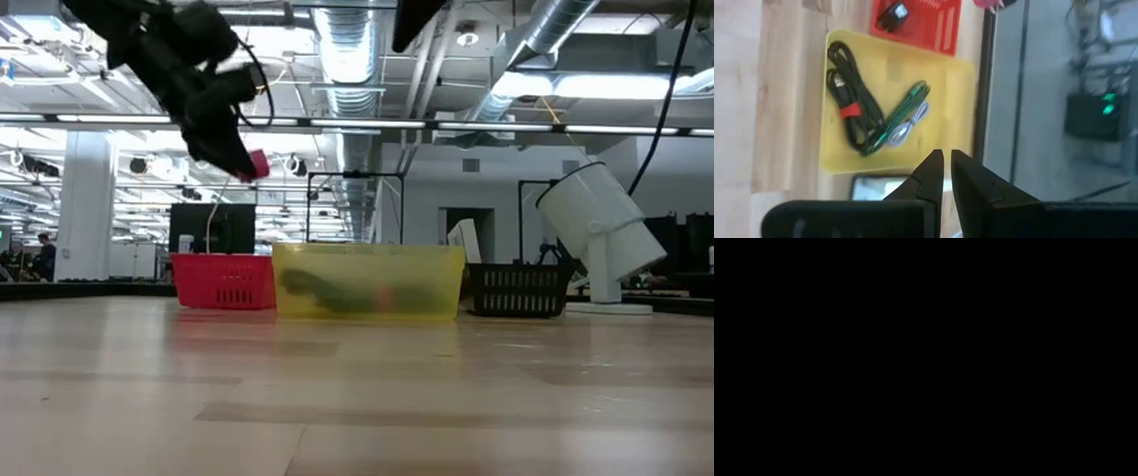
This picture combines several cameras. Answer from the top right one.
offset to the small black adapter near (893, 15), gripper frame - 0.07 m left; 0.09 m up; 0.30 m forward
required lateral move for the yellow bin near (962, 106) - right
